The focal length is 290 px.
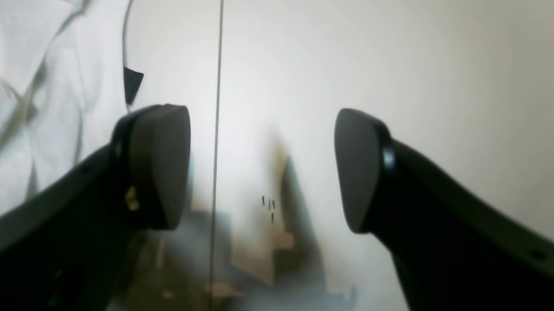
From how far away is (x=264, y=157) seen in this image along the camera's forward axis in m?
0.183

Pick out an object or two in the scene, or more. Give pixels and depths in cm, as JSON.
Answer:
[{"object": "small dark neck tag", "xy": [132, 85], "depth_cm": 15.8}]

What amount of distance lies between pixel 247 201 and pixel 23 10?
15.9cm

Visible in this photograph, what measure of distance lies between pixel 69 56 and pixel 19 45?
0.024m

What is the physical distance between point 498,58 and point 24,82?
315 millimetres

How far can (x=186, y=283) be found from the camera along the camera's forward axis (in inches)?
6.95

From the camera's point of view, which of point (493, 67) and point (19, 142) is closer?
point (19, 142)

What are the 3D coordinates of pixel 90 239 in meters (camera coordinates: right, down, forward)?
(-0.043, 0.019, 0.064)

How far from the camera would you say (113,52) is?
15.4 cm

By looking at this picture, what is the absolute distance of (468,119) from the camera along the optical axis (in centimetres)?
22.4

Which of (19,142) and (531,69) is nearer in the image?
(19,142)

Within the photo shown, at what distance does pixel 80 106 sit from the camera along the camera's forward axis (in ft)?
0.497

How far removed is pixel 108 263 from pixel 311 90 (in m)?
0.150

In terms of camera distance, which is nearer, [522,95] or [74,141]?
[74,141]

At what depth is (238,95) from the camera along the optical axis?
0.175 meters

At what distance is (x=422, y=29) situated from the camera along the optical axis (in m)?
0.207

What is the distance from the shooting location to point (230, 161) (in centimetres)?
17.7

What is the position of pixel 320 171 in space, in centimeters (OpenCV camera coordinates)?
(2.8, 1.0, 19.4)
